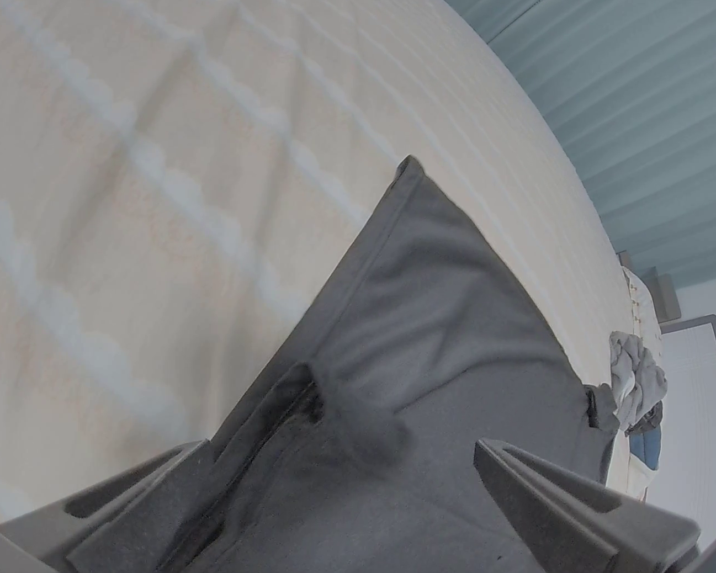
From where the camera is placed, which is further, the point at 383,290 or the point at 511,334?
the point at 511,334

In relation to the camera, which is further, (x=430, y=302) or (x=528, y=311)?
(x=528, y=311)

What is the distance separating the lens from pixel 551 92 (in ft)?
3.53

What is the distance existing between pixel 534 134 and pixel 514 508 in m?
0.80

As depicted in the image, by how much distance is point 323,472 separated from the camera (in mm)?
117

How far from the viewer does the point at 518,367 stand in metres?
0.23

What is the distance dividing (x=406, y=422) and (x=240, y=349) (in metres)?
0.10

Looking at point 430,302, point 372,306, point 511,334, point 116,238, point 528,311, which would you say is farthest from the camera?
point 528,311

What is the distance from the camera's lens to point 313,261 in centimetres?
15.2

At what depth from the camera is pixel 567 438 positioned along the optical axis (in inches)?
10.64

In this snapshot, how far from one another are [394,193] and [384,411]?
143 millimetres

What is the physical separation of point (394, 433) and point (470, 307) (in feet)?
0.37

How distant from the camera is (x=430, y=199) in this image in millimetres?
218

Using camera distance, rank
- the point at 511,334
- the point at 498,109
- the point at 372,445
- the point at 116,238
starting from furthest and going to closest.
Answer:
the point at 498,109, the point at 511,334, the point at 372,445, the point at 116,238

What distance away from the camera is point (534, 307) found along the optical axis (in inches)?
11.13

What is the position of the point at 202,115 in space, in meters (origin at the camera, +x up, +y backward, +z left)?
(0.099, -0.136, 0.086)

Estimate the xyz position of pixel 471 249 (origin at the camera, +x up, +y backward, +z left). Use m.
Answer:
(0.031, -0.230, -0.094)

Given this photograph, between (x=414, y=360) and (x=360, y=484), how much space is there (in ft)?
0.25

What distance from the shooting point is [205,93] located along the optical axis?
14.0 cm

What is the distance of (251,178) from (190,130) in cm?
4.4

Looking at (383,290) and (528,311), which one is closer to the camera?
(383,290)

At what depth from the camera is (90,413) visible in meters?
0.08

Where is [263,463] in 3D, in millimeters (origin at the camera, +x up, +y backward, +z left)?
(-75, -105, 40)
